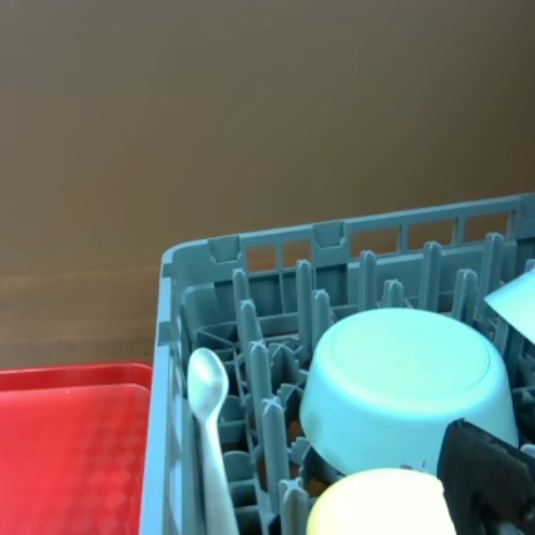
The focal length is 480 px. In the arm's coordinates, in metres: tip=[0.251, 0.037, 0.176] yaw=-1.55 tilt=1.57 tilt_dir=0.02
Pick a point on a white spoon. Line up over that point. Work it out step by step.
White spoon: pixel (207, 379)
Where the gripper would land: below the image
Offset right in the image ≈ -0.020 m
Offset up in the image ≈ 0.192 m
Image right, in the arm's axes = (cos(yaw), sin(yaw)) = (cos(-1.55), sin(-1.55)) = (0.021, -1.000)
Image up, in the arm's axes = (-sin(yaw), cos(yaw)) = (1.000, 0.021)
Move = offset right × image right + offset up × image up = -0.020 × (0.021, -1.000) + 0.192 × (1.000, 0.021) = (0.192, 0.024) m
Target = tip + move = (0.251, 0.037) + (0.192, 0.024) = (0.443, 0.061) m
Distance to move = √(0.192² + 0.024²) = 0.193 m
Already lined up (within 0.02 m)? 0.193 ≥ 0.02, so no
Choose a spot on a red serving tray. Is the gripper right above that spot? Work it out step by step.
Red serving tray: pixel (61, 416)
Where the gripper would land: below the image
Offset right in the image ≈ -0.148 m
Offset up in the image ≈ 0.234 m
Image right, in the arm's axes = (cos(yaw), sin(yaw)) = (cos(-1.55), sin(-1.55)) = (0.021, -1.000)
Image up, in the arm's axes = (-sin(yaw), cos(yaw)) = (1.000, 0.021)
Move = offset right × image right + offset up × image up = -0.148 × (0.021, -1.000) + 0.234 × (1.000, 0.021) = (0.231, 0.153) m
Target = tip + move = (0.251, 0.037) + (0.231, 0.153) = (0.482, 0.190) m
Distance to move = √(0.231² + 0.153²) = 0.277 m
Lined up (within 0.02 m)? 0.277 ≥ 0.02, so no
